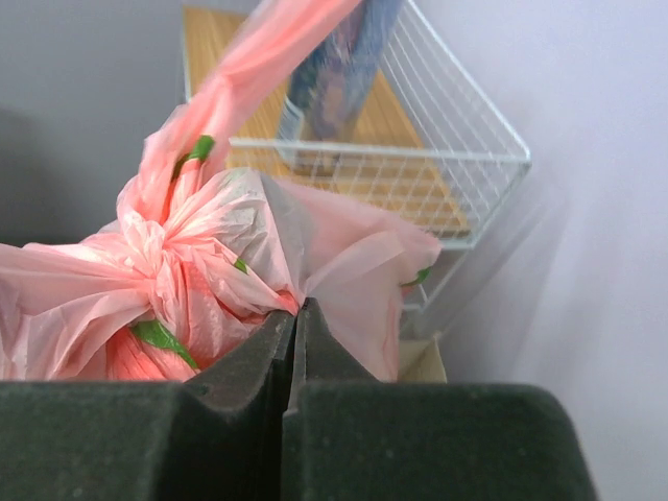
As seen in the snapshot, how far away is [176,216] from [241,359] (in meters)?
0.07

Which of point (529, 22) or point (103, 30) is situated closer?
point (529, 22)

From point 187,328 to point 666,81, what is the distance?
10.62 inches

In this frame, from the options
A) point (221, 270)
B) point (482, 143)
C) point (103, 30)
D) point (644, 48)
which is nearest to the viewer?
point (221, 270)

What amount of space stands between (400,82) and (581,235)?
0.25m

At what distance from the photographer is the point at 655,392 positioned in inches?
10.06

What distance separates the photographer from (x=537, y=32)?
1.047 feet

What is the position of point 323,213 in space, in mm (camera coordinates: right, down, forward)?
(-4, -14, 166)

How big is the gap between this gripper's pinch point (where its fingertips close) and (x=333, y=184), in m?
0.19

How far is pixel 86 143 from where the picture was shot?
0.61m

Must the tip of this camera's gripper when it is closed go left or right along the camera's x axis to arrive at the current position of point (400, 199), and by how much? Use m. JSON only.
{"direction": "right", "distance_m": 0.061}

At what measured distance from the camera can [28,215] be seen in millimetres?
670

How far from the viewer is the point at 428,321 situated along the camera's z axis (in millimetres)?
457

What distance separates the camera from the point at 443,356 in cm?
43.8

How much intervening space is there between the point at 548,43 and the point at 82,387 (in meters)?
0.36

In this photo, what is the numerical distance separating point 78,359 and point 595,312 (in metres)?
0.29

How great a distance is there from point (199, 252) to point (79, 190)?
63.4cm

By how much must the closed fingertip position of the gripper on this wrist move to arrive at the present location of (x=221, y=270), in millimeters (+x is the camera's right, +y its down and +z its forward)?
(-22, -12, -15)

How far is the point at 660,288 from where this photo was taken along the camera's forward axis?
251 mm

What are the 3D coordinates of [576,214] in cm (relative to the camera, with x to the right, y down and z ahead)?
(15.6, -2.3, 29.7)

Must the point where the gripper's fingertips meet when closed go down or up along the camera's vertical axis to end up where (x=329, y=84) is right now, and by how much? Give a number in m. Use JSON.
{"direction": "up", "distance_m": 0.118}

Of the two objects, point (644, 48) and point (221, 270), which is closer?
point (221, 270)

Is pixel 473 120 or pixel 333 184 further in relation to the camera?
pixel 473 120

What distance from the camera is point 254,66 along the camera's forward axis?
0.16m

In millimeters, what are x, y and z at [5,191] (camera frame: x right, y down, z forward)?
(-476, -86, 631)

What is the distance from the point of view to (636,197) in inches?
10.30

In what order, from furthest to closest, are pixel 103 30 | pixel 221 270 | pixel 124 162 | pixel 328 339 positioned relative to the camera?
pixel 124 162 > pixel 103 30 > pixel 221 270 > pixel 328 339
